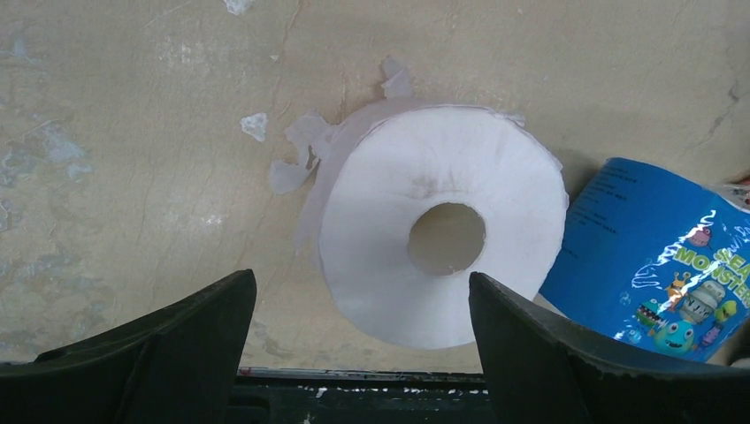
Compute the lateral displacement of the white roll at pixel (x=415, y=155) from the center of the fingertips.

right 2.1 cm

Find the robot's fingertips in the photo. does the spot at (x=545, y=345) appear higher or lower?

lower

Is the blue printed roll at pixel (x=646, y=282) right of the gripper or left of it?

right

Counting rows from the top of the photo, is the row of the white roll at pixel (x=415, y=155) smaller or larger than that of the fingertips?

smaller

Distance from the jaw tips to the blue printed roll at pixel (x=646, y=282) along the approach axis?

2.6 cm

